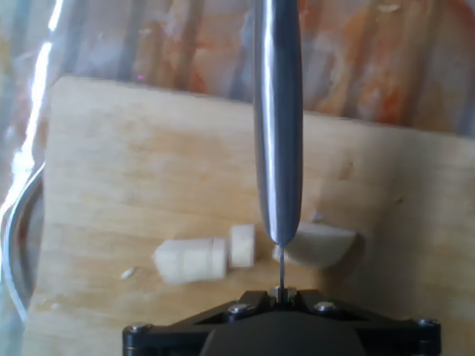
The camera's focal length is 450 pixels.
the small slice at pixel (190, 260) maximum length:
4.4 centimeters
true width of the small slice at pixel (190, 260):
2.5 centimeters
dist the white radish at pixel (318, 247) to the wooden cutting board at pixel (438, 194):
8.7 centimeters
